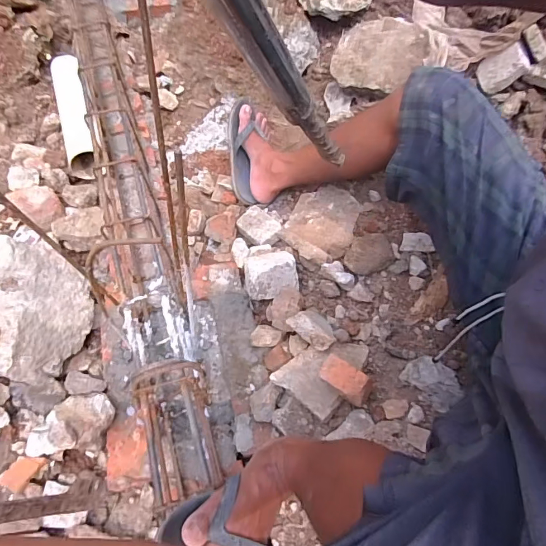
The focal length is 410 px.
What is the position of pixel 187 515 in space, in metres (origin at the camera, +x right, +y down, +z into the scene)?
(-0.099, 0.283, 0.478)

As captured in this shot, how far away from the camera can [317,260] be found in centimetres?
86.4

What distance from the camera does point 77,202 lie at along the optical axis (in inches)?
37.21

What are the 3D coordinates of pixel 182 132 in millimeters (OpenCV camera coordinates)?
(-255, -397, 1162)

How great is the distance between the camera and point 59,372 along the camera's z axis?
745mm

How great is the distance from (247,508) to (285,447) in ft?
0.301

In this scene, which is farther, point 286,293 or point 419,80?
point 286,293

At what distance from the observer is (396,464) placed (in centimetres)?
33.3

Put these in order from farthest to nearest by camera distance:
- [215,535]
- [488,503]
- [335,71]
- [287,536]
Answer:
1. [335,71]
2. [287,536]
3. [215,535]
4. [488,503]

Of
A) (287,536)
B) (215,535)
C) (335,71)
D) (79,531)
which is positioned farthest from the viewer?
(335,71)

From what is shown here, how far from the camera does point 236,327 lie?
834 millimetres

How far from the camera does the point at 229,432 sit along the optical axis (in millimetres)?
761

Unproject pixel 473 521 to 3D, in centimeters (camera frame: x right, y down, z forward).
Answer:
(10.2, 12.6, 20.9)

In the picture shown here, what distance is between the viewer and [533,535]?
0.185m

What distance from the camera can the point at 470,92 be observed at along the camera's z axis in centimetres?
62.1

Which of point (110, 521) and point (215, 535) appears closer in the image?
point (215, 535)

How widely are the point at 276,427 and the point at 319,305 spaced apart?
248 mm

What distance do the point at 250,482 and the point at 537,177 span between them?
578mm

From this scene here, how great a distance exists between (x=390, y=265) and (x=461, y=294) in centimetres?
25.2

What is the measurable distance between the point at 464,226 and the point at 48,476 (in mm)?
754

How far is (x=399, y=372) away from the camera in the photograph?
72.1 centimetres

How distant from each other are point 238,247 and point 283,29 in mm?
498

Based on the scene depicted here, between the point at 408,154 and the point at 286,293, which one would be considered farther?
the point at 286,293
